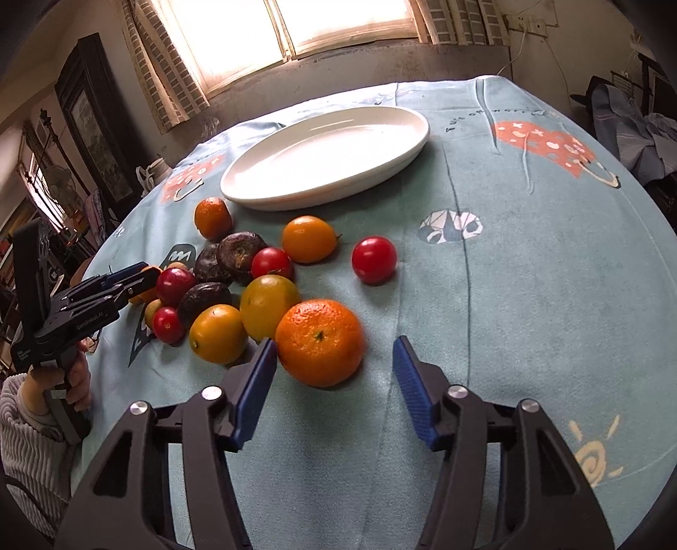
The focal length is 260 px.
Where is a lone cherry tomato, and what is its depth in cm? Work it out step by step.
Location: (373, 258)
Edge pixels: (374, 235), (374, 285)
Size in pixels = 285 − 235 = 50 px
Physical size ≈ 3.1 cm
Depth = focal length × physical size / size in pixels = 260 × 3.1 / 50 = 16.1 cm
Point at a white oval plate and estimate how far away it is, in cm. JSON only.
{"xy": [325, 156], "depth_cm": 30.4}
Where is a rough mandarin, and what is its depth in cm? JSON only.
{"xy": [320, 342], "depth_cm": 11.4}
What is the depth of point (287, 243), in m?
0.184
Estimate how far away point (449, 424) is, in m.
0.064
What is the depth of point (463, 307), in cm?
13.0
